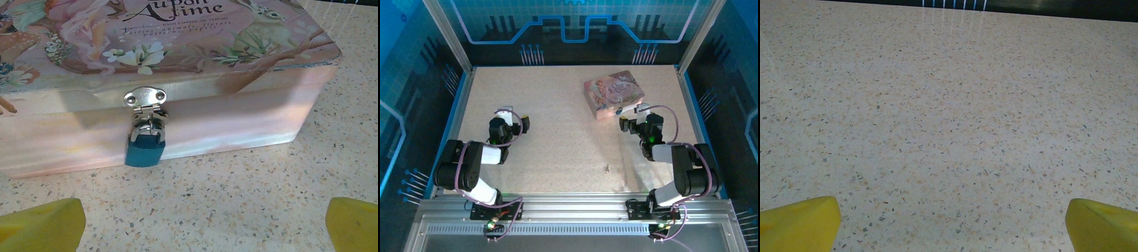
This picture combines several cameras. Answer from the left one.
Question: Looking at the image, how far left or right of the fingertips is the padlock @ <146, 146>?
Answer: Left by 3.6 centimeters.

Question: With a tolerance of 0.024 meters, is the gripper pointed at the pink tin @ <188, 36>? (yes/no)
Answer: No.

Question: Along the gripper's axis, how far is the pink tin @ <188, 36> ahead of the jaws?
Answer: 9.6 centimeters.

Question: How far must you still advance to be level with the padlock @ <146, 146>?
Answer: 6.4 centimeters.

